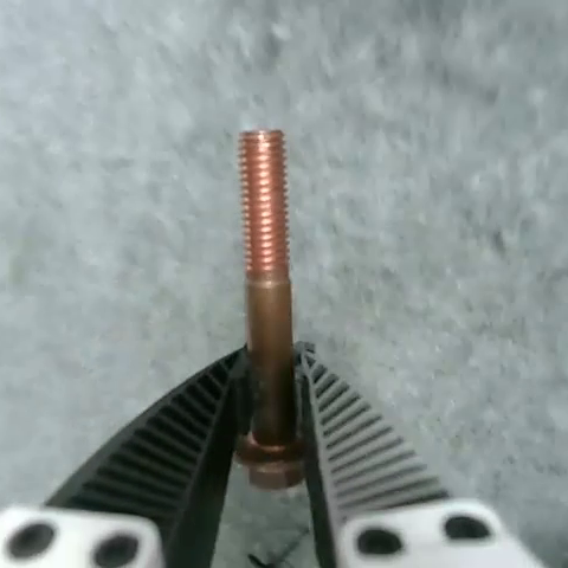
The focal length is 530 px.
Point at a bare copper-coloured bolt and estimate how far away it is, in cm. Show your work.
Location: (272, 449)
Edge pixels: (253, 132), (271, 487)
Span in the image = √((271 - 253)² + (487 - 132)²) = 355 px
Physical span ≈ 8.3 cm
Distance = focal length · physical span / span in the image = 530 · 8.3 / 355 = 12.4 cm
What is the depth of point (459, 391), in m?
0.176
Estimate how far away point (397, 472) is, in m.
0.088
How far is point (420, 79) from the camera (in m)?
0.171
